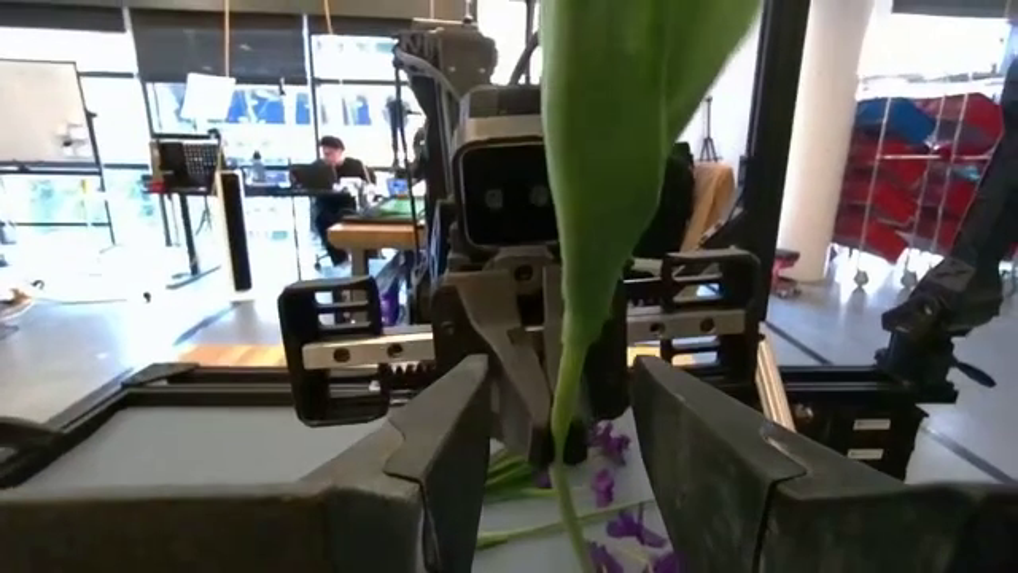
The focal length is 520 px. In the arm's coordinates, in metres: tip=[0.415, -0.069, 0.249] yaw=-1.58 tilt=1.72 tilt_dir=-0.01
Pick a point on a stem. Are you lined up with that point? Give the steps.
Stem: at (575, 350)
Going straight down, the gripper lands at: (561, 384)
Gap right in the image ≈ 0.003 m
Gap up in the image ≈ 0.002 m
Image right, in the arm's axes = (cos(yaw), sin(yaw)) = (cos(-1.58), sin(-1.58)) = (-0.009, -1.000)
Image up, in the arm's axes = (-sin(yaw), cos(yaw)) = (1.000, -0.009)
Move = gap right × image right + gap up × image up = 0.003 × (-0.009, -1.000) + 0.002 × (1.000, -0.009) = (0.002, -0.003) m
Target = tip + move = (0.415, -0.069) + (0.002, -0.003) = (0.417, -0.072) m
Distance to move = √(0.002² + (-0.003)²) = 0.004 m
Lined up (within 0.02 m)? 0.004 < 0.02, so yes
